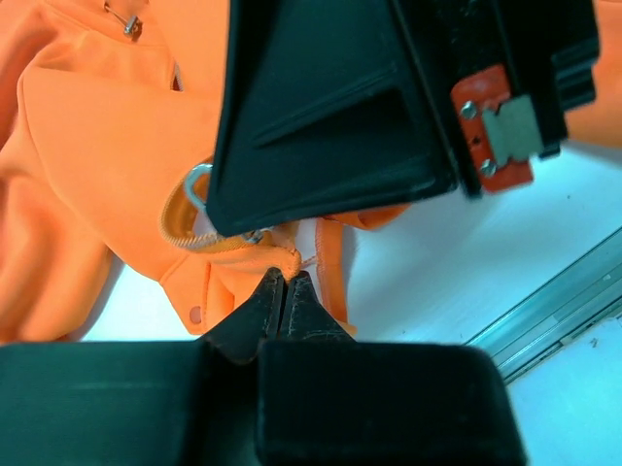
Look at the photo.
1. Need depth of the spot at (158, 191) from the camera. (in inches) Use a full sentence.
The picture puts the spot at (158, 191) at a depth of 13 inches.
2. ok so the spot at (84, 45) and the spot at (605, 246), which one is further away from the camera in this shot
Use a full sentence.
Between the spot at (84, 45) and the spot at (605, 246), the object deeper in the scene is the spot at (84, 45).
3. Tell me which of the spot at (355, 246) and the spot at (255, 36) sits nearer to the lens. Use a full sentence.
In the depth comparison of the spot at (355, 246) and the spot at (255, 36), the closer one is the spot at (255, 36).
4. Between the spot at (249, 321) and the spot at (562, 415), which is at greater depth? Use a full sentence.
In terms of distance to the camera, between the spot at (249, 321) and the spot at (562, 415) the larger belongs to the spot at (562, 415).
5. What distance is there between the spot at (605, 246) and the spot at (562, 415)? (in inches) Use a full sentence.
Measured point to point, the spot at (605, 246) and the spot at (562, 415) are 5 inches apart.
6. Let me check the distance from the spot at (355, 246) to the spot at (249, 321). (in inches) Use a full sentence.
Taking depth into account, the spot at (355, 246) and the spot at (249, 321) are 10 inches apart.
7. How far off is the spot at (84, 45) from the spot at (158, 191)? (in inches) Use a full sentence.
Measured point to point, the spot at (158, 191) and the spot at (84, 45) are 8 inches apart.
